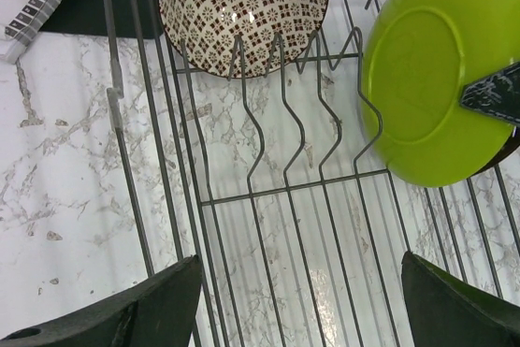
Tell me how far the end effector's fingertips are from the patterned bowl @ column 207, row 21. (Unit: cm) 23.2 cm
tool tip to the lime green plate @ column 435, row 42, distance please
(Unit: cm) 17.1 cm
